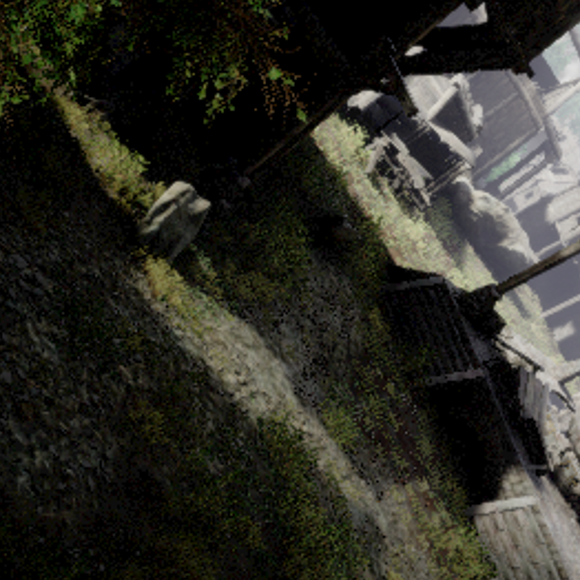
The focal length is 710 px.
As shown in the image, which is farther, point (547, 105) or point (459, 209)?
point (547, 105)

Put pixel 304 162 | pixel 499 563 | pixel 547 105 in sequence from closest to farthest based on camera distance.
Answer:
1. pixel 499 563
2. pixel 304 162
3. pixel 547 105

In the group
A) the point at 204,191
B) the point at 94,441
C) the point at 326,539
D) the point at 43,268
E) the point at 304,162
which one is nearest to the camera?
the point at 94,441

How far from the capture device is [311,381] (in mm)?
17863

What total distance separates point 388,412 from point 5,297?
531 inches

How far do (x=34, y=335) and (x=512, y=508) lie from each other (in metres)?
16.7

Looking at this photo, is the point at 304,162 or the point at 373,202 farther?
the point at 373,202

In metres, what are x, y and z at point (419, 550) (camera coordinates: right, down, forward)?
(3.22, 6.49, 17.73)

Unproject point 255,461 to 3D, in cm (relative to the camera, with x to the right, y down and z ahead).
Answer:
(-61, 312, 1277)

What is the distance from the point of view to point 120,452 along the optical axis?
9748 mm

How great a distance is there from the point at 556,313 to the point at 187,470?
41.5 m

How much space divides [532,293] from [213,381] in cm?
4172

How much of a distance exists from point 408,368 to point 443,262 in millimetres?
12923

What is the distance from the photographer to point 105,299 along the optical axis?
11.7m

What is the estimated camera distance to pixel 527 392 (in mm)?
25130

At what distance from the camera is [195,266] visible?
49.4 feet

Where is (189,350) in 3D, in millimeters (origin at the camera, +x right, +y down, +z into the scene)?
(-1855, 1122, 13049)

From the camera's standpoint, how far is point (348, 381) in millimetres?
20191

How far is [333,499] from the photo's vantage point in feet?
48.8

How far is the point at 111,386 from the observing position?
34.4 feet

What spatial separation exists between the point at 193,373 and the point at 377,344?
11.1 m

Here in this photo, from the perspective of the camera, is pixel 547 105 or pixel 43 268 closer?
pixel 43 268

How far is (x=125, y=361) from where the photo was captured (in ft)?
36.4
